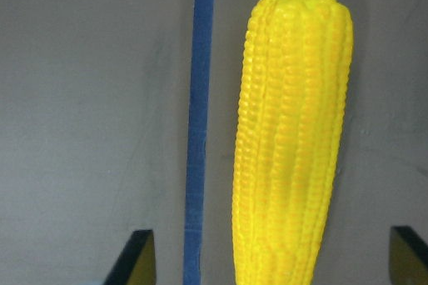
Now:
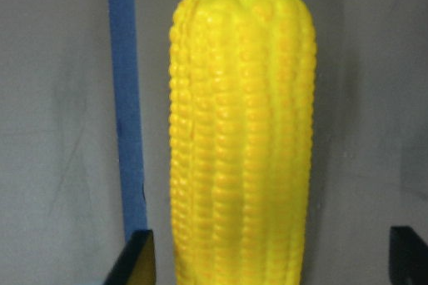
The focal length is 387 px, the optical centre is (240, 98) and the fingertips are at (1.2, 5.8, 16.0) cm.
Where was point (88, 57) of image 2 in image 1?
[174, 40]
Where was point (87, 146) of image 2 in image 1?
[165, 109]
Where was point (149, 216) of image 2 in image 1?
[206, 169]
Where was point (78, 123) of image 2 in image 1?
[161, 91]
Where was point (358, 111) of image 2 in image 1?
[375, 97]
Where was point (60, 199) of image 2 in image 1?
[139, 149]
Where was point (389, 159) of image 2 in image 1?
[396, 138]
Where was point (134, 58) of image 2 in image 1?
[209, 44]
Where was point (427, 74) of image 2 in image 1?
out of view
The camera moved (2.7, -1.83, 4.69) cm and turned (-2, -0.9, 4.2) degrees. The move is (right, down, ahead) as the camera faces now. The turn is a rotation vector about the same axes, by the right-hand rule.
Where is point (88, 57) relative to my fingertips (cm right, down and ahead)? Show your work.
In image 1: (174, 40)
Lens distortion: small
With the camera's turn undone = (174, 40) rotated by (2, 0.9, -4.2) degrees = (175, 31)
Parallax in x = 175 - 88 = 87 px
Pixels from centre = 175 - 240 = -65 px
Depth = (focal length * move right - pixels from centre * move ahead) / parallax = (387 * 2.7 - (-65) * 4.69) / 87 = (1044.9 - (-304.85)) / 87 = 1349.75 / 87 = 15.5 cm
Right of the camera = (x - centre x) * depth / focal length = (88 - 240) * 15.5 / 387 = -6.1 cm
Down from the camera = (y - centre y) * depth / focal length = (57 - 98) * 15.5 / 387 = -1.6 cm
Offset = (right, down, depth) - fingertips = (-6.1, -1.6, 15.5) - (1.2, 5.8, 16.0) = (-7.3, -7.4, -0.5) cm
Between the fingers? no
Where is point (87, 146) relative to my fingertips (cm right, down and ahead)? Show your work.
In image 1: (165, 109)
Lens distortion: small
With the camera's turn undone = (165, 109) rotated by (2, 0.9, -4.2) degrees = (172, 101)
Parallax in x = 172 - 87 = 85 px
Pixels from centre = 172 - 240 = -68 px
Depth = (focal length * move right - pixels from centre * move ahead) / parallax = (387 * 2.7 - (-68) * 4.69) / 85 = (1044.9 - (-318.92)) / 85 = 1363.82 / 85 = 16.0 cm
Right of the camera = (x - centre x) * depth / focal length = (87 - 240) * 16.0 / 387 = -6.3 cm
Down from the camera = (y - centre y) * depth / focal length = (146 - 98) * 16.0 / 387 = 2.0 cm
Offset = (right, down, depth) - fingertips = (-6.3, 2.0, 16.0) - (1.2, 5.8, 16.0) = (-7.5, -3.8, 0.0) cm
Between the fingers? no
